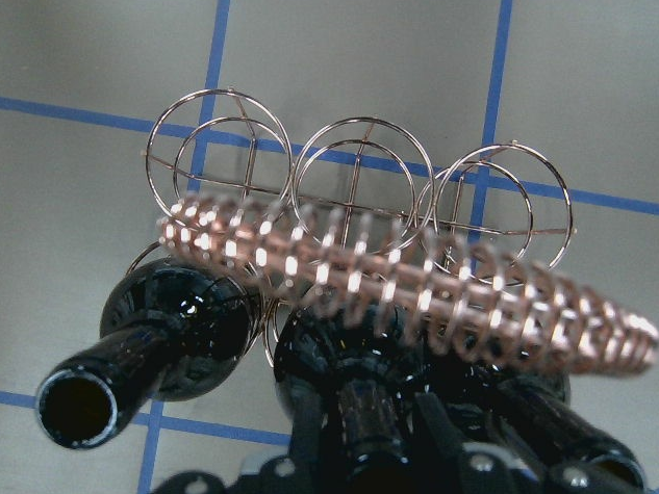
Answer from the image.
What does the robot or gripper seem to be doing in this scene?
Handling bottles in a wire rack
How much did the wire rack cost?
Can't tell from the photo
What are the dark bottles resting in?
The dark bottles are in a copper-coloured wire rack.
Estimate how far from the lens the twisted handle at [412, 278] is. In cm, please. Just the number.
8.6
